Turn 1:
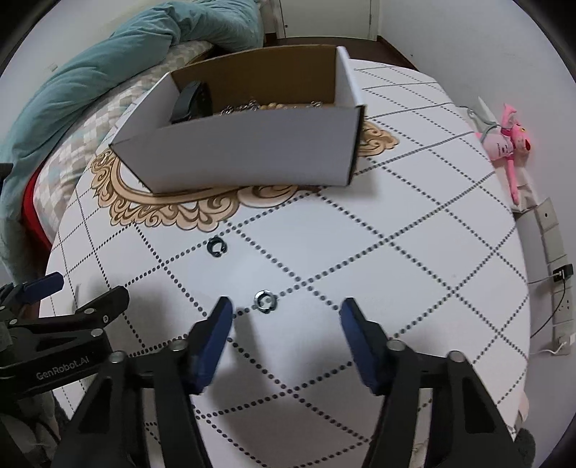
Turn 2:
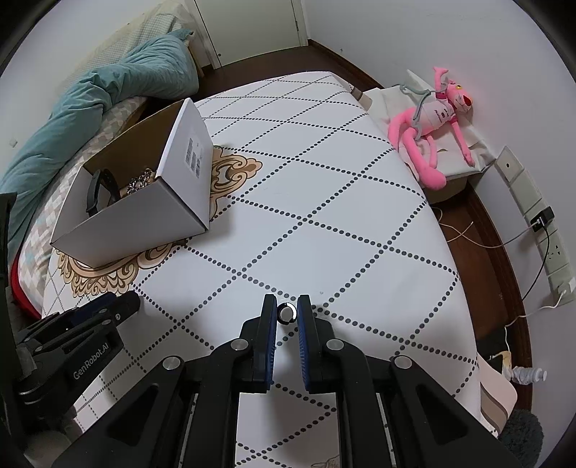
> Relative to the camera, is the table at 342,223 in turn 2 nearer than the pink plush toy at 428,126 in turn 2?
yes
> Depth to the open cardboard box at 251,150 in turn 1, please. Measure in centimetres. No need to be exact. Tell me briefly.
Close to 13cm.
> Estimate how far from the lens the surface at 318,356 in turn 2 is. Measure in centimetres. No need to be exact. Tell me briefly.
8cm, roughly.
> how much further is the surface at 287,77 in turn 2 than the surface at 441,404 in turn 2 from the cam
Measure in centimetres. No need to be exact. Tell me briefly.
24cm more distance.
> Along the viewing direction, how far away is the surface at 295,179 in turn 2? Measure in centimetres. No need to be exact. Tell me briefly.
Depth: 19cm.
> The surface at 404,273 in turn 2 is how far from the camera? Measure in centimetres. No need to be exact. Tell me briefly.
About 14cm.
